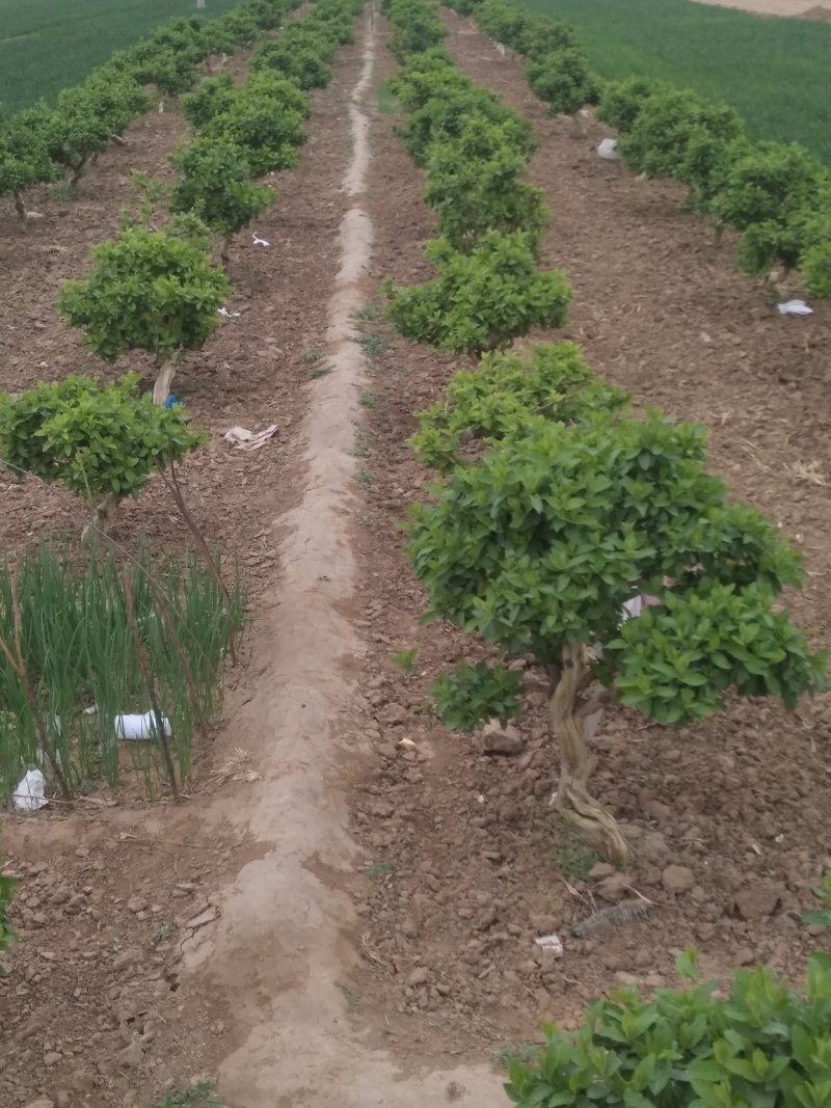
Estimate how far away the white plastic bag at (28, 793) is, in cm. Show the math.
Opposite edges: (30, 769), (30, 813)
True span ≈ 17.8 cm
Apparent span = 813 − 769 = 44 px
Focal length ≈ 1220 px
Distance from the camera = focal length × true span ÷ apparent span = 1220 × 17.8 ÷ 44 = 493.5 cm
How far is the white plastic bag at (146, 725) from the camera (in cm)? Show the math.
Opposite edges: (114, 730), (169, 722)
True span ≈ 23.6 cm
Apparent span = √((169 − 114)² + (730 − 722)²) = 56 px
Distance from the camera = focal length × true span ÷ apparent span = 1220 × 23.6 ÷ 56 = 514.1 cm
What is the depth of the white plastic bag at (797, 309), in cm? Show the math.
Opposite edges: (776, 307), (813, 309)
True span ≈ 31.4 cm
Apparent span = √((813 − 776)² + (309 − 307)²) = 37 px
Distance from the camera = focal length × true span ÷ apparent span = 1220 × 31.4 ÷ 37 = 1035.4 cm
